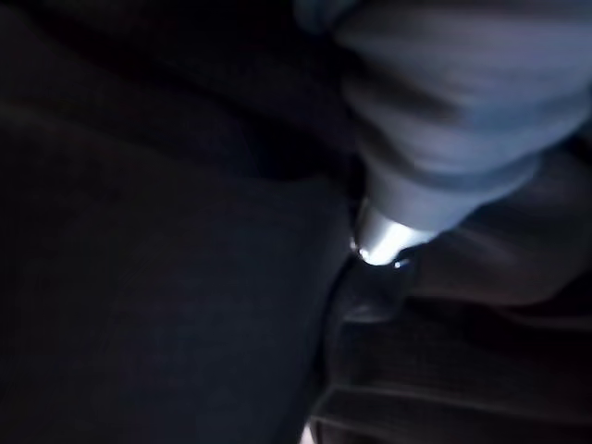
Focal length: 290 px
- What's the range from the camera to the spot at x=363, y=120? Answer in a sentence.
- That's 8.1 cm.
- What depth would a depth sensor at the camera report for the spot at x=21, y=29? Tell me briefly.
- 6.7 cm.
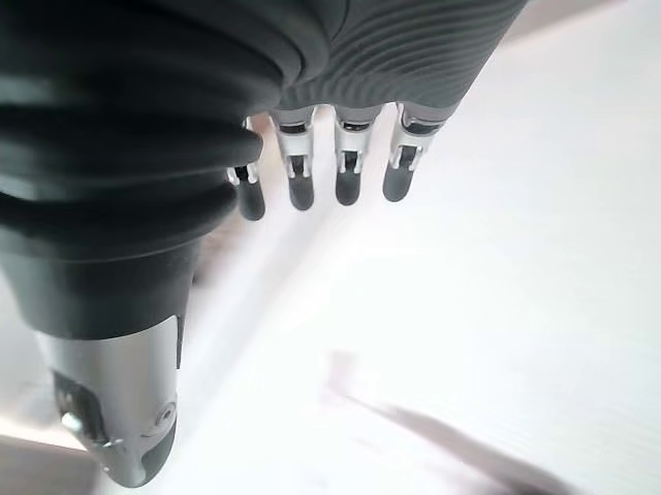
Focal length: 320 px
- What's the range from the camera to the spot at x=489, y=410? Answer in a sentence.
- That's 30.4 cm.
- What depth would a depth sensor at the camera report for the spot at x=297, y=390? Tell me briefly.
- 50.1 cm.
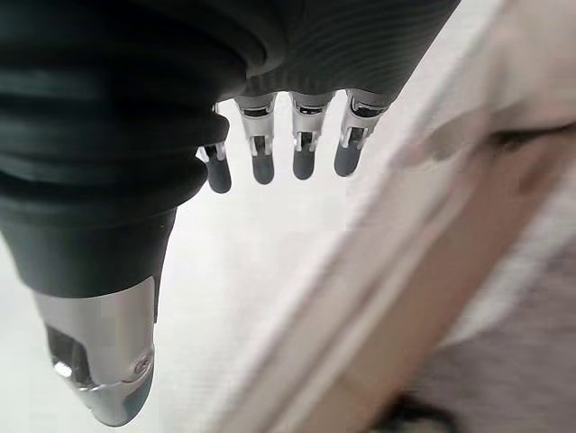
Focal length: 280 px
- What's the range from the camera to the spot at x=185, y=393? Answer in a sentence.
- That's 27.3 cm.
- What depth would a depth sensor at the camera report for the spot at x=265, y=306? Tell me briefly.
- 29.7 cm.
